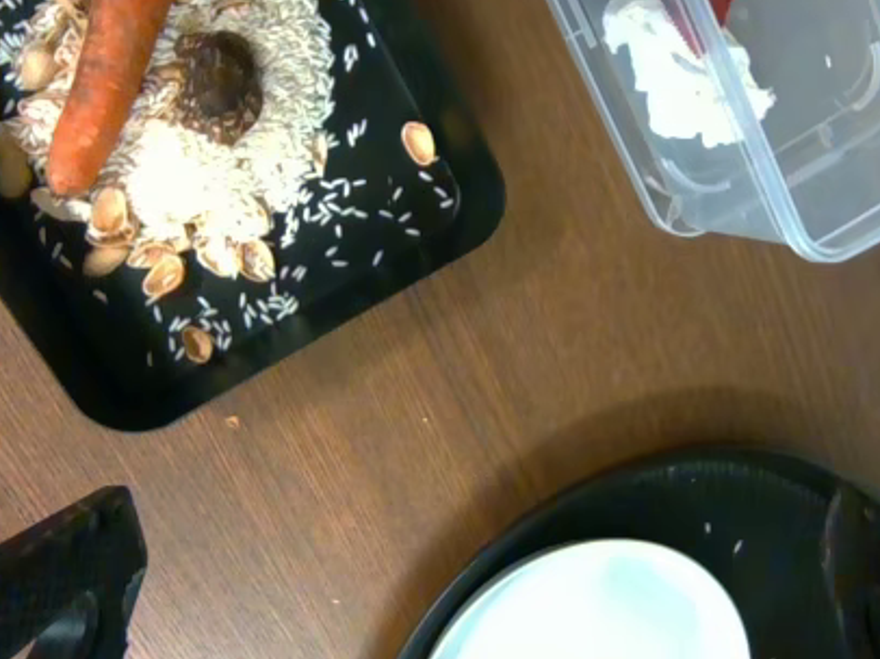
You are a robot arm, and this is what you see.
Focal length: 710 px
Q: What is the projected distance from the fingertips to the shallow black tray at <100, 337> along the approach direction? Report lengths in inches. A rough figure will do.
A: 7 in.
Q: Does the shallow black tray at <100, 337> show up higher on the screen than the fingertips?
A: Yes.
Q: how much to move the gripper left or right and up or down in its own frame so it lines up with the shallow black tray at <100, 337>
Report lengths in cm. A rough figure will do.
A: 16 cm left, 8 cm down.
